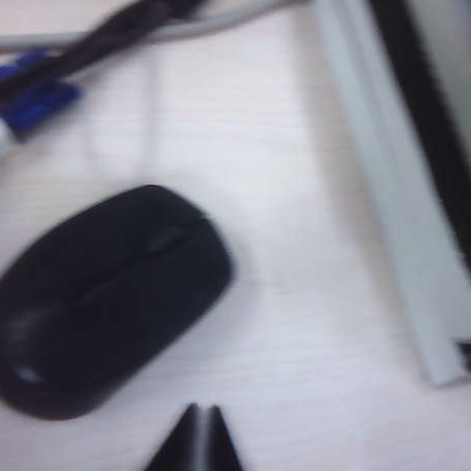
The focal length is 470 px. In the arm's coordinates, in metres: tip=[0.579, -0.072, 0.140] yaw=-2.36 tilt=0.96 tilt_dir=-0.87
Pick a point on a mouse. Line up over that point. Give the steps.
Mouse: at (103, 296)
Going straight down, the gripper lands at: (193, 429)
Offset right in the picture ~ -0.034 m
Offset up in the picture ~ 0.039 m
Picture right, in the arm's axes = (cos(yaw), sin(yaw)) = (cos(-2.36), sin(-2.36)) = (-0.710, -0.704)
Picture up, in the arm's axes = (-sin(yaw), cos(yaw)) = (0.704, -0.710)
Move = offset right * picture right + offset up * picture up = -0.034 * (-0.710, -0.704) + 0.039 * (0.704, -0.710) = (0.052, -0.004) m
New position = tip + move = (0.579, -0.072) + (0.052, -0.004) = (0.631, -0.076) m
Distance to move = sqrt(0.052**2 + (-0.004)**2) = 0.052 m
Lined up before moving (within 0.02 m)? 0.052 >= 0.02, so no
